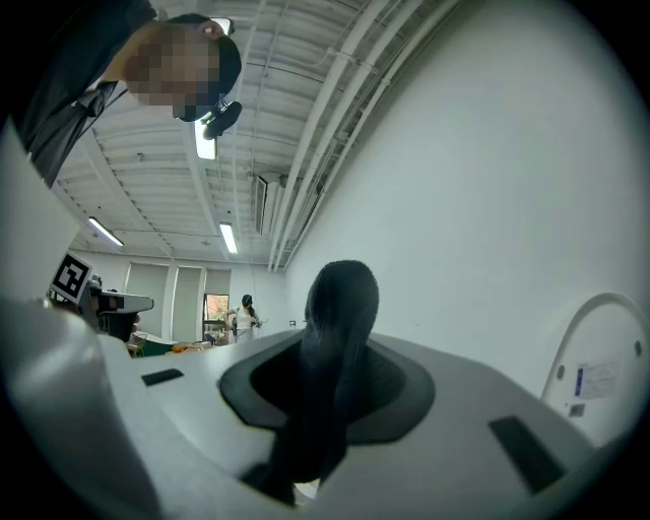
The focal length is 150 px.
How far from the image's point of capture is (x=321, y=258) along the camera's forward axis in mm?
1905

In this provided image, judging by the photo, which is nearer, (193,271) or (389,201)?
(389,201)

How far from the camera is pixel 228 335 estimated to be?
10.922 feet

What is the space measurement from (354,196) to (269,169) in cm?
124.0

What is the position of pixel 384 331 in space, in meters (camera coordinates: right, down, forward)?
(0.343, 0.474, 0.858)

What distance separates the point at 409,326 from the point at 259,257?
4217 millimetres

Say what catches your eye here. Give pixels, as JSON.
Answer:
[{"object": "cloth", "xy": [340, 304]}]

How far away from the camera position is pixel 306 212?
221.5 cm

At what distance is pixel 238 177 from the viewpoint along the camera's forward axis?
5.659 feet

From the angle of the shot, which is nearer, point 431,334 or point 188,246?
point 431,334

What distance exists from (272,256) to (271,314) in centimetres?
160.3

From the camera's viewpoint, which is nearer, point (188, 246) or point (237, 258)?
point (188, 246)

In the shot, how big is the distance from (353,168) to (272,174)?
1056 mm

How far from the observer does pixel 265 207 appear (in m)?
2.06

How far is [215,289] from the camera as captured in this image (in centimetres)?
361.5

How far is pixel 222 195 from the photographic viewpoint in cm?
195.4

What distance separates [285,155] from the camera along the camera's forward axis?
62.36 inches

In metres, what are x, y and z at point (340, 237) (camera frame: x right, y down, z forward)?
(0.111, -0.182, 1.475)
